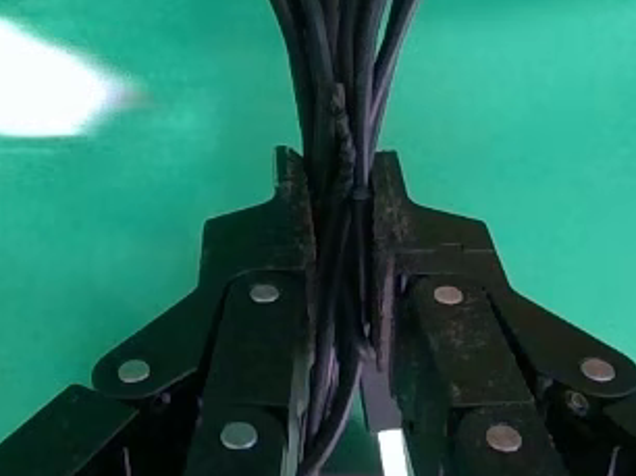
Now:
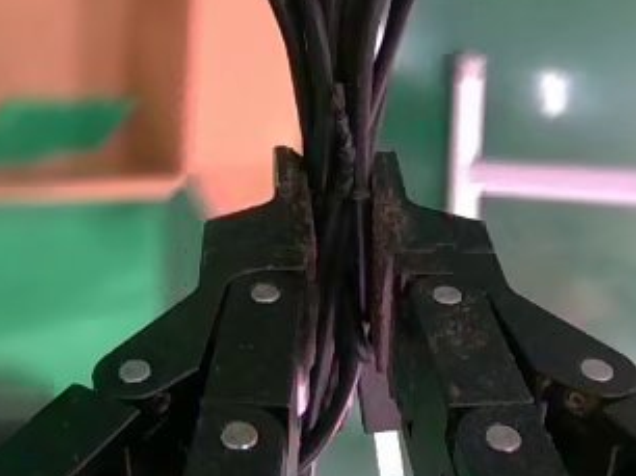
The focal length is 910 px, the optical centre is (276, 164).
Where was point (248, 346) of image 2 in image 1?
on the gripper
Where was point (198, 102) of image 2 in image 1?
out of view
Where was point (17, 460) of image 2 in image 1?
on the gripper
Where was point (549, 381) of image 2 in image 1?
on the gripper
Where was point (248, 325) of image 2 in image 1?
on the gripper
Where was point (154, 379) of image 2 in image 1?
on the gripper
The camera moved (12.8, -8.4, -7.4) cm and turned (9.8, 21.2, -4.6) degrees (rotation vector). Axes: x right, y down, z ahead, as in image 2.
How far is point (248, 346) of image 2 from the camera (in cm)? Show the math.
Same point in image 1: it moves with the camera, so can't triangulate
Depth ~ 10.3 cm
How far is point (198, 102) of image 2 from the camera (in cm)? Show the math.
Same point in image 1: out of view, so can't triangulate
Depth ~ 45.5 cm
